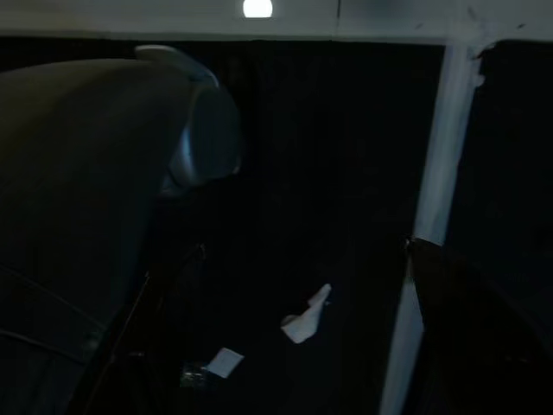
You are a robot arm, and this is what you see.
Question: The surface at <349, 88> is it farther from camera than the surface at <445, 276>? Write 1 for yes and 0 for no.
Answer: 1

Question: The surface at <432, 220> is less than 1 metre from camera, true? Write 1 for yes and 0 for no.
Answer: 1

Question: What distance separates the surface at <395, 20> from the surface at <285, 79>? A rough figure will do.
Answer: Approximately 0.20 metres.

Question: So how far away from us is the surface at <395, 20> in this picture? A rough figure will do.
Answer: It's about 0.56 metres away.

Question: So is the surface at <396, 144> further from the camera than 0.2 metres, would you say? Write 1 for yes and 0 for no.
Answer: 1

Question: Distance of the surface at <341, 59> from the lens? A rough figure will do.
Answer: About 0.58 metres from the camera.

